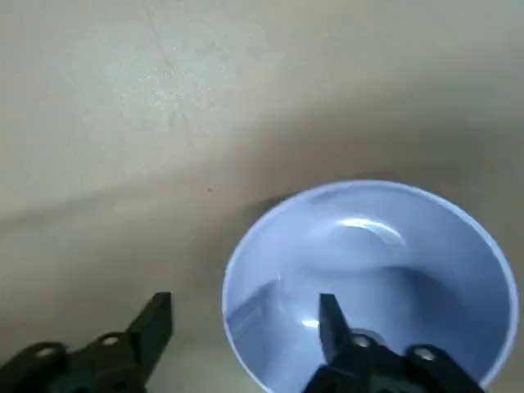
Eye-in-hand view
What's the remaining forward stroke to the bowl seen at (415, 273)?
That'd be 30 millimeters.

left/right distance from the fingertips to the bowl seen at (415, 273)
My estimate is 96 millimeters to the right.

